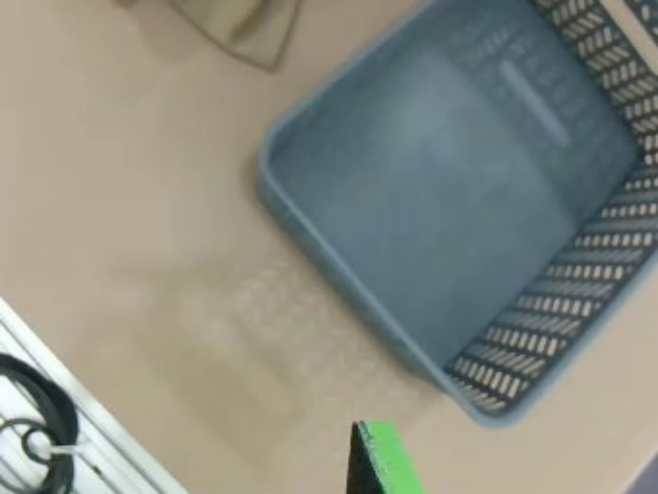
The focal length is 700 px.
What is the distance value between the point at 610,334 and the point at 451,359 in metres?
0.152

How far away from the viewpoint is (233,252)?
1.658ft

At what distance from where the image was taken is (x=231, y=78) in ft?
1.676

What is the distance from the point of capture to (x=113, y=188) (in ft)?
1.606

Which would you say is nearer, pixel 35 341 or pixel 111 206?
pixel 111 206

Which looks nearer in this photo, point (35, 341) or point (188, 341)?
point (188, 341)

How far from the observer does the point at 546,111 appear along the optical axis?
22.07 inches

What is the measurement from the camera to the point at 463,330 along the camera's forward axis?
536 mm

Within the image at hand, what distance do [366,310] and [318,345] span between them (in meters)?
0.044

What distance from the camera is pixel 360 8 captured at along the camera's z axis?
53.3cm

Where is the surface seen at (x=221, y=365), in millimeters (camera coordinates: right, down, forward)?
(-78, 86, 500)

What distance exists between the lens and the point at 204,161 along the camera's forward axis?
0.504 m

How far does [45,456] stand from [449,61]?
0.501m

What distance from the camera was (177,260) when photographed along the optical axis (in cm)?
49.7

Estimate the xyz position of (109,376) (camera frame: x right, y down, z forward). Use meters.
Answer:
(-0.159, 0.093, 0.483)

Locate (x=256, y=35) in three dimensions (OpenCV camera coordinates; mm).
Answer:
(-54, -160, 510)

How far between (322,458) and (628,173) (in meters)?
0.355

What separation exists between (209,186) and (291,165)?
62 mm

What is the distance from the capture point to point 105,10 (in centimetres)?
49.3

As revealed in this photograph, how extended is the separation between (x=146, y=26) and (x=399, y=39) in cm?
18.9
